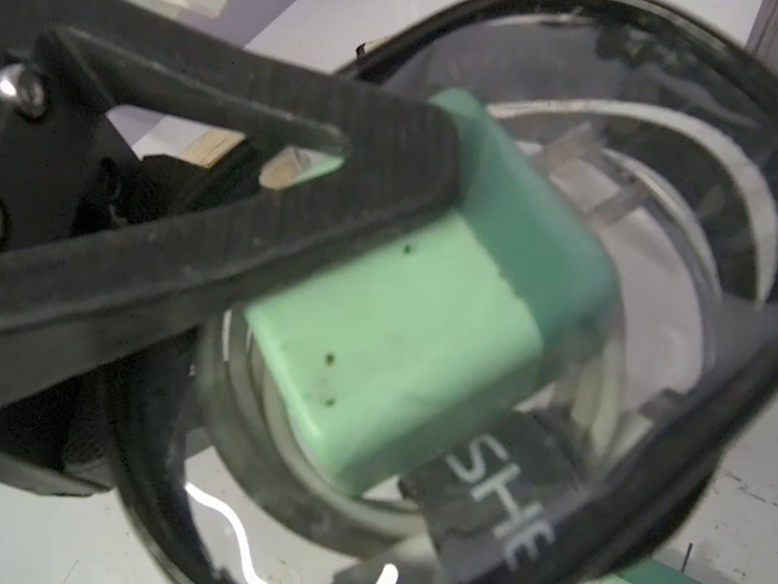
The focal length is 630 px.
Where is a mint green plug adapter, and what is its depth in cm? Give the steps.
Location: (411, 344)
Endpoints: (289, 420), (555, 189)
Span in pixels = √((555 - 289)² + (420 - 189)²) = 352 px
Actual span ≈ 4.5 cm
Distance from the camera = focal length × actual span / span in pixels = 630 × 4.5 / 352 = 8.1 cm
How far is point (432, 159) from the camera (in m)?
0.084
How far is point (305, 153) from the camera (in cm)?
9.6
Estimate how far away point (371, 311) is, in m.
0.082
